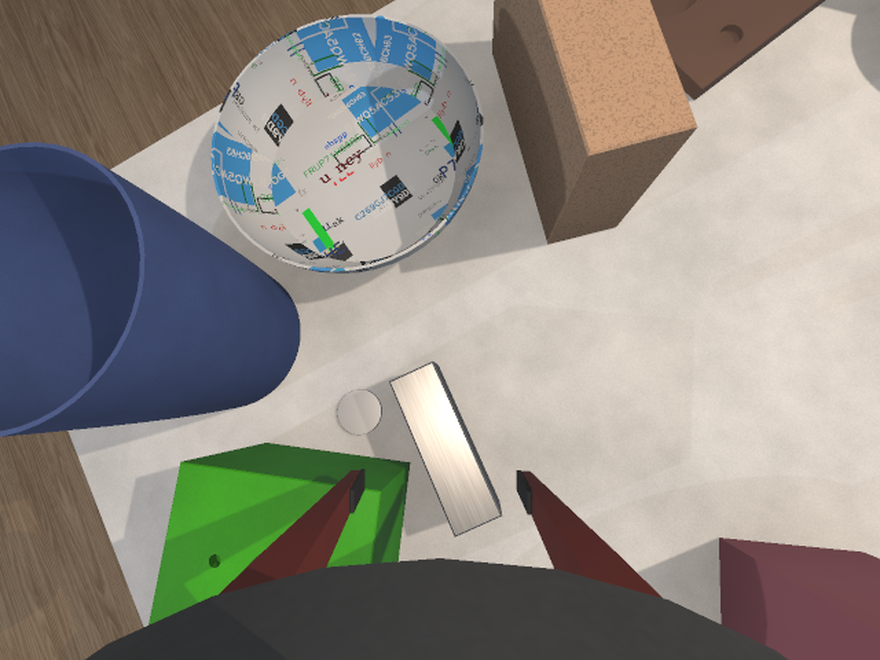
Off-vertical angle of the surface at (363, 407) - 90 degrees
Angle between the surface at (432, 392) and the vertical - 90 degrees
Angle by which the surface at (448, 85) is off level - 67 degrees
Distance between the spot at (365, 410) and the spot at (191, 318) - 10 centimeters
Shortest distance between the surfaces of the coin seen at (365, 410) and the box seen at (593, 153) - 12 centimeters
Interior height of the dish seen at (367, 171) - 3 centimeters
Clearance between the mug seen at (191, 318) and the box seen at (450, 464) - 6 centimeters
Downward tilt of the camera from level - 80 degrees
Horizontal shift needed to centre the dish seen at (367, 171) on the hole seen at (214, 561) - 18 centimeters
